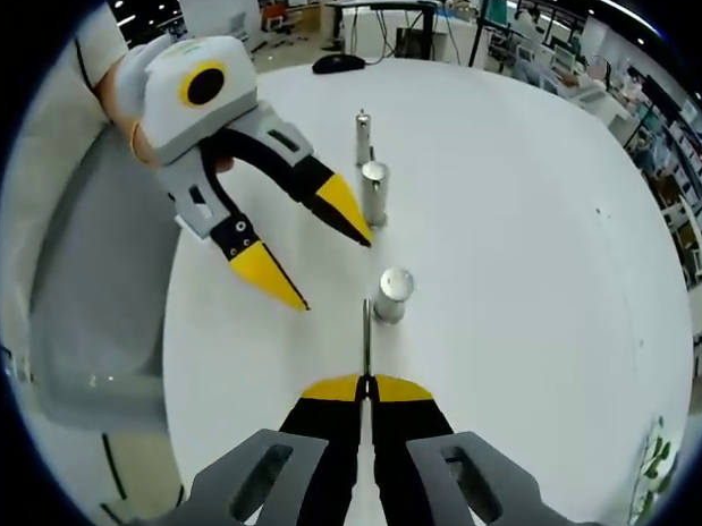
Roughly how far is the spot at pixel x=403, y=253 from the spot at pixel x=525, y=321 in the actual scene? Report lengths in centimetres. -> That's roughly 13 cm.
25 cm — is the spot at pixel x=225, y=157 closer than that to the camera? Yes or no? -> yes
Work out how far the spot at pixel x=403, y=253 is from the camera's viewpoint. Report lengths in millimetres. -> Close to 203 mm.
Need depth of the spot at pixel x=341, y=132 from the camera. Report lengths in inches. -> 11 in from the camera.
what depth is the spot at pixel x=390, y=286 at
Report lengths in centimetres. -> Looks like 12 cm.
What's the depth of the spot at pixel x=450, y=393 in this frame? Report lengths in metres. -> That's 0.15 m.
